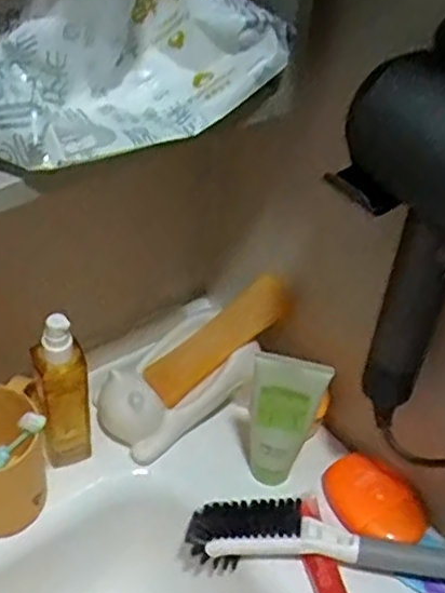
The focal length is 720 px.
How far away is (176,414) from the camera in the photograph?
62.6 cm

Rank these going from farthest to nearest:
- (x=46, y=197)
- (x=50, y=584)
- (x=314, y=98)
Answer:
(x=46, y=197), (x=50, y=584), (x=314, y=98)

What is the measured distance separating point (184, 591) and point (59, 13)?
0.473m

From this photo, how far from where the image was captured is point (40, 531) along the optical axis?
630mm

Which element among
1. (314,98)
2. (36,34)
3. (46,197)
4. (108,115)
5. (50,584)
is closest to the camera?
(36,34)

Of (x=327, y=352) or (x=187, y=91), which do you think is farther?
(x=327, y=352)

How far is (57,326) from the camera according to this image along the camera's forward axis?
0.524 m

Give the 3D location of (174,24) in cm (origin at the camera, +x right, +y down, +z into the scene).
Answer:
(-2.9, -16.4, 44.5)

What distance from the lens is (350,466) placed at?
60.2 centimetres

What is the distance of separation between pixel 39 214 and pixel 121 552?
33.5 cm

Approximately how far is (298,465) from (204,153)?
0.292m

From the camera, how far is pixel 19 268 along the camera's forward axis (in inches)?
29.00

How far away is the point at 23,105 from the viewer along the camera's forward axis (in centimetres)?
36.4

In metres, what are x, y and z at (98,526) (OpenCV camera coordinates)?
(-0.111, 0.207, 0.632)

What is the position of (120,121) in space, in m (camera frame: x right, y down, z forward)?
(-0.061, -0.103, 0.431)

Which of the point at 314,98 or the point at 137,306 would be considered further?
the point at 137,306

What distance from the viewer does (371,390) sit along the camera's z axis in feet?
1.774

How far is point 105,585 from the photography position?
2.067ft

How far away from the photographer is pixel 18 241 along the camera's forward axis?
726mm

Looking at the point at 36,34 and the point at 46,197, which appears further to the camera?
the point at 46,197

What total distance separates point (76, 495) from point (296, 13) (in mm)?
431

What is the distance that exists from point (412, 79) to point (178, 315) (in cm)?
37.0

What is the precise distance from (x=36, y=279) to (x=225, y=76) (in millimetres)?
374
